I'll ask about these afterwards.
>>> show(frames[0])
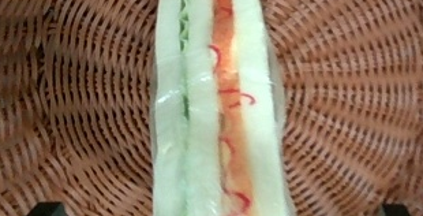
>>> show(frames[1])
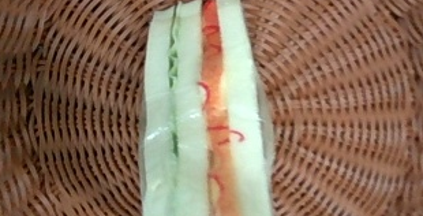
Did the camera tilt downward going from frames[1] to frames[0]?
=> yes
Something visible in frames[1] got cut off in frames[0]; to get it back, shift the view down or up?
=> up
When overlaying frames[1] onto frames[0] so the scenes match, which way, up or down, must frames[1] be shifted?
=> up
